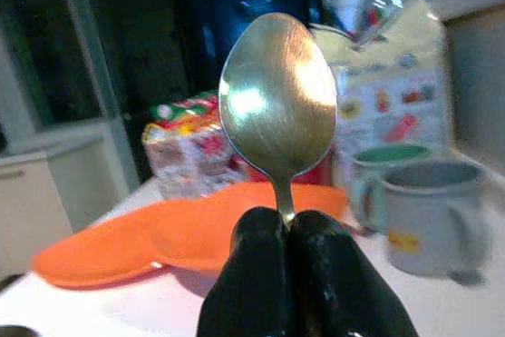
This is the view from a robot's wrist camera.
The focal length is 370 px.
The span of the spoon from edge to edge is 42 mm.
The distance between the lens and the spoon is 122 mm.
